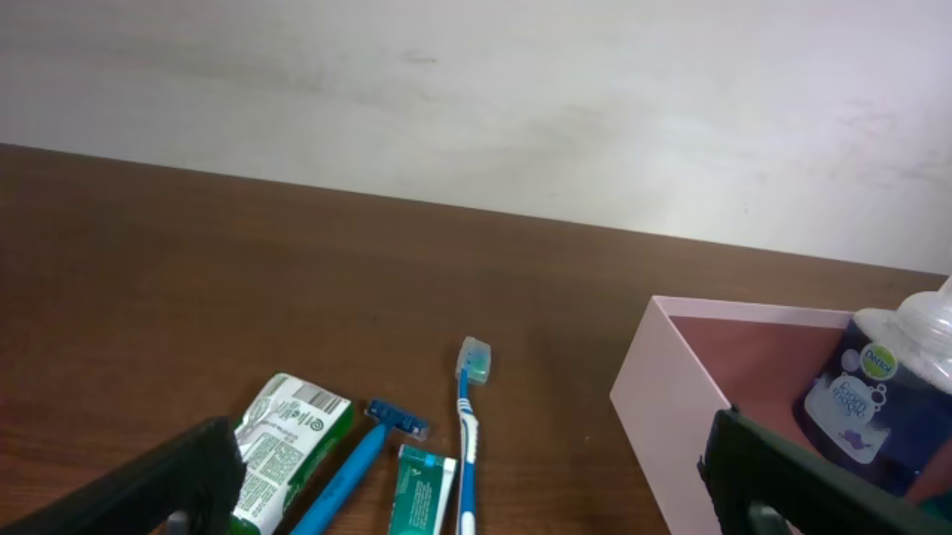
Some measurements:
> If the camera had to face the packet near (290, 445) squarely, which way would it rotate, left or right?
left
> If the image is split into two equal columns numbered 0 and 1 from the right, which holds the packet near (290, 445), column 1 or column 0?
column 1
